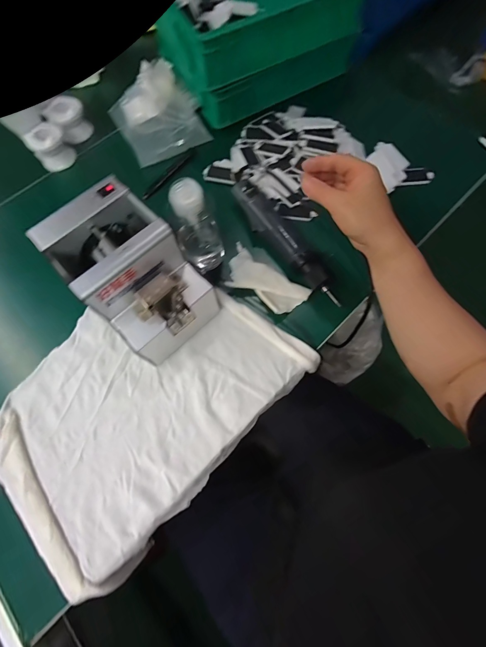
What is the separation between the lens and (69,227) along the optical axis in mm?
338

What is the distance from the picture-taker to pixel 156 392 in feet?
1.320

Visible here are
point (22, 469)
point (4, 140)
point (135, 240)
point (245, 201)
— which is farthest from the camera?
point (4, 140)

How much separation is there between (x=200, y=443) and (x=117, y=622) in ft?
2.883

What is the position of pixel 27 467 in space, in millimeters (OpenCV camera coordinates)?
(-277, 185, 370)

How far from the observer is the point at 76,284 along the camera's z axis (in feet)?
0.989

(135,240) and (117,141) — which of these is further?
(117,141)

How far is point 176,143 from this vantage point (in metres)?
0.558

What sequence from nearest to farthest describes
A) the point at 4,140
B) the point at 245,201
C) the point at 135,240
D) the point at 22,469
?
the point at 135,240
the point at 22,469
the point at 245,201
the point at 4,140

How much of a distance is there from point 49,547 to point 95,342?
9.87 inches

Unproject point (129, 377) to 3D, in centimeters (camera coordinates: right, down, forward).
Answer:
(-16.2, 7.8, 41.0)

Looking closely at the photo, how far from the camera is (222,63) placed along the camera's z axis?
17.90 inches

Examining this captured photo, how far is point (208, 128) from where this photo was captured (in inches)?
22.17

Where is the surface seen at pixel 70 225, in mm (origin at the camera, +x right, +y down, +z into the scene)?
(-203, -116, 339)

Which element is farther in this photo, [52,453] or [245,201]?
[245,201]

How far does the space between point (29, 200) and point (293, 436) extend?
2.234ft

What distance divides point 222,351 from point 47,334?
71.1 cm

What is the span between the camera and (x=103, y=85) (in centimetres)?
64.6

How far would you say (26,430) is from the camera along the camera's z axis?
0.387 metres

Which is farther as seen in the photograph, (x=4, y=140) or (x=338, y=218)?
(x=4, y=140)

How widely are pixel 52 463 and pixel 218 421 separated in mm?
220

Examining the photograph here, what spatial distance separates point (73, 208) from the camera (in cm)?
34.0

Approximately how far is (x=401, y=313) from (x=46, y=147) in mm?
661
